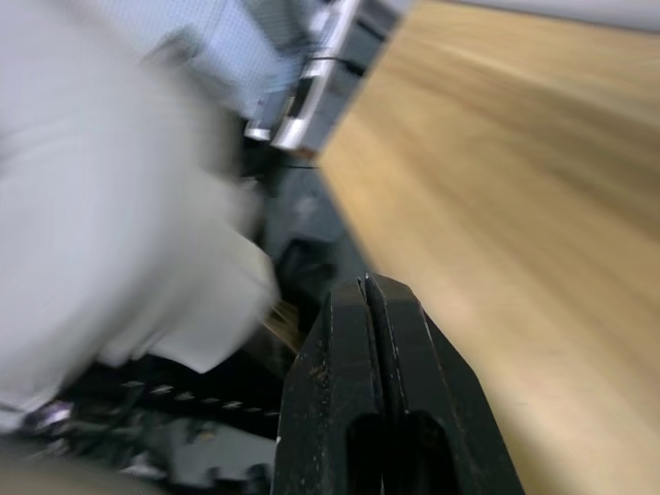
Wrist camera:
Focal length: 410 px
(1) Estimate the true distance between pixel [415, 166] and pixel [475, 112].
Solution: 8.5 cm
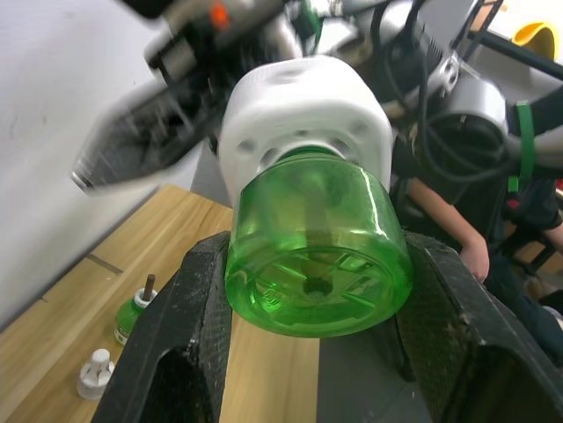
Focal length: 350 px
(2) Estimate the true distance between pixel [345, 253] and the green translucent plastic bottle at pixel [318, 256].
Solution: 0.5 cm
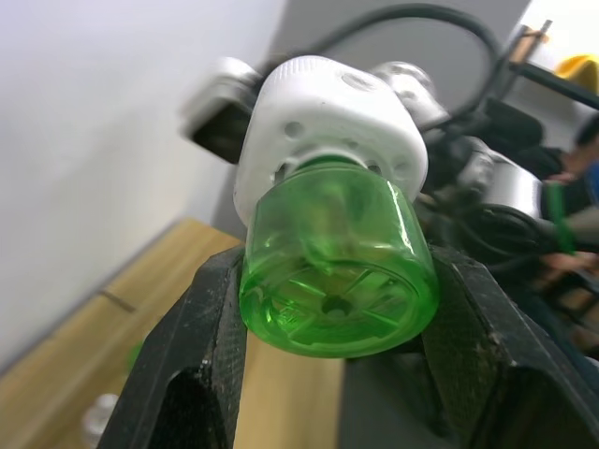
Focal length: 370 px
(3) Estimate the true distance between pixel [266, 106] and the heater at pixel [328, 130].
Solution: 2.0 cm
